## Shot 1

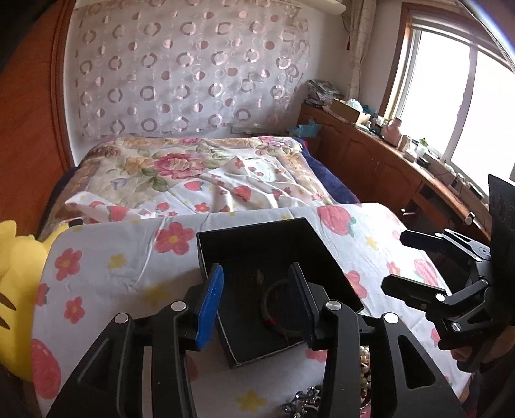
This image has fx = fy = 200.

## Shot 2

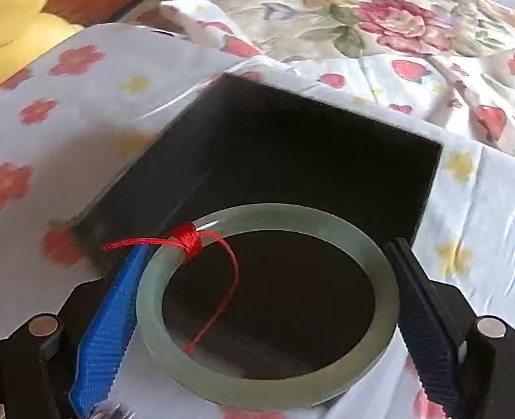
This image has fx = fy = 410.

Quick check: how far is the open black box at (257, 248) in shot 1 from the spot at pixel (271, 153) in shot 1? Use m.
Roughly 1.014 m
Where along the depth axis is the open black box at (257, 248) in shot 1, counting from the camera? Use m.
Roughly 0.227 m
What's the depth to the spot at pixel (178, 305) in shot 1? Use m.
Roughly 0.074 m
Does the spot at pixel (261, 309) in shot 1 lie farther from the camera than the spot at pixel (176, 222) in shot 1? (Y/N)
N
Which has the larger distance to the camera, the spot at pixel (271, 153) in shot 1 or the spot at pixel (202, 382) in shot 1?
The spot at pixel (271, 153) in shot 1
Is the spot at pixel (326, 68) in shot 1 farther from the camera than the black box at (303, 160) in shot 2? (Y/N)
Y
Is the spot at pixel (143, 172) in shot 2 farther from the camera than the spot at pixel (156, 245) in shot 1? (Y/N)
N
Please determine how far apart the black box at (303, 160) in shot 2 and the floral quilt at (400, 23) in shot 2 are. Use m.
Roughly 0.831 m
